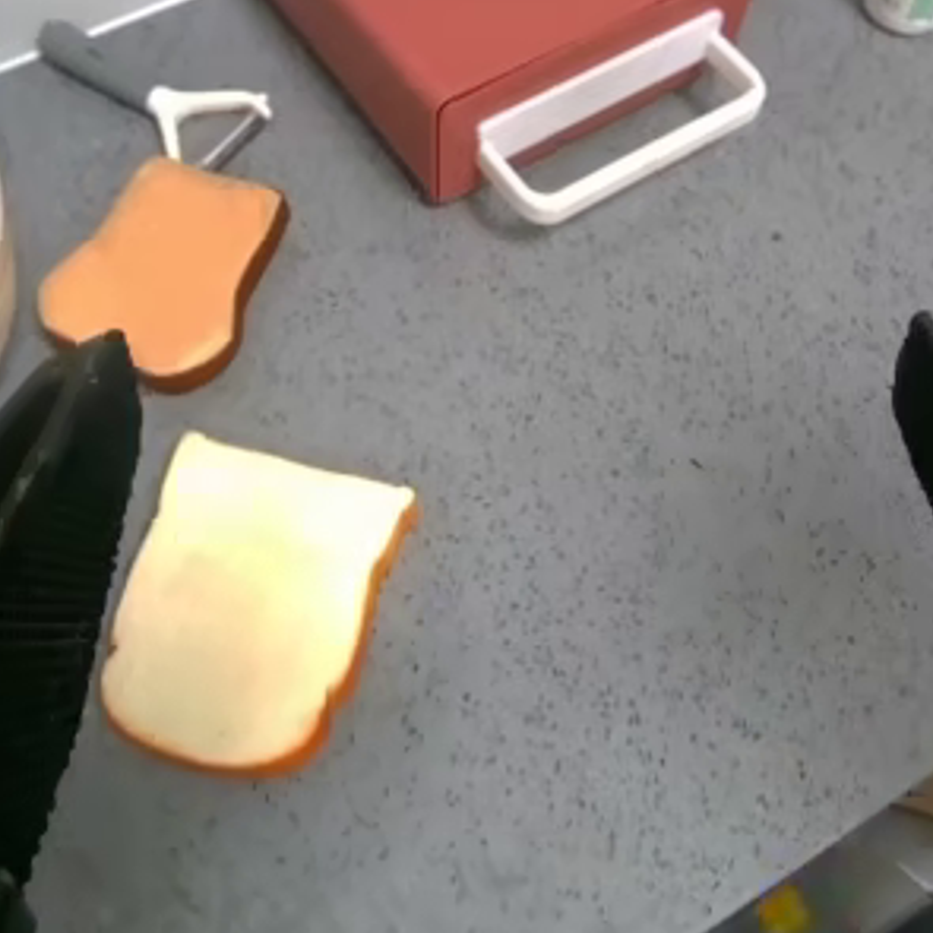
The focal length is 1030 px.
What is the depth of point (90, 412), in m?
0.10
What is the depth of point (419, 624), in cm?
43.5
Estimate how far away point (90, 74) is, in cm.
57.0
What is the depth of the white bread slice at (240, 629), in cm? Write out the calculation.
Actual span ≈ 12.8 cm
Opposite edges: (191, 762), (301, 466)
Span in the image = sqrt((301 - 191)^2 + (762 - 466)^2) = 316 px
Distance = focal length * actual span / span in the image = 1030 * 12.8 / 316 = 41.7 cm
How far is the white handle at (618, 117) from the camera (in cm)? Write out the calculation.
Actual span ≈ 6.3 cm
Opposite edges: (593, 66), (648, 176)
Span in the image = sqrt((648 - 593)^2 + (176 - 66)^2) = 123 px
Distance = focal length * actual span / span in the image = 1030 * 6.3 / 123 = 52.8 cm
